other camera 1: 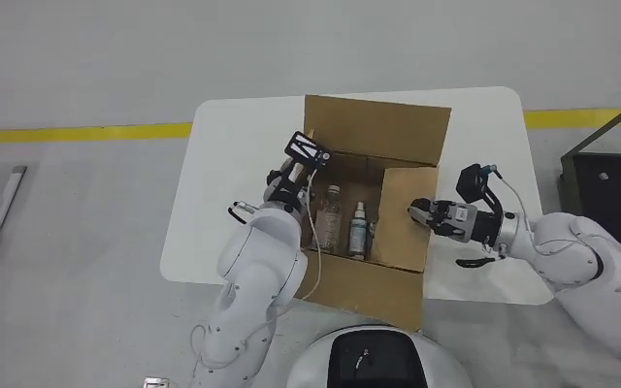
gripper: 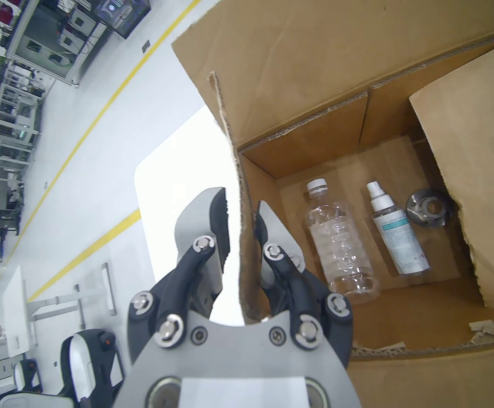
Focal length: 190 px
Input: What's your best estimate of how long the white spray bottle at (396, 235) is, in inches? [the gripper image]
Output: 5.6 inches
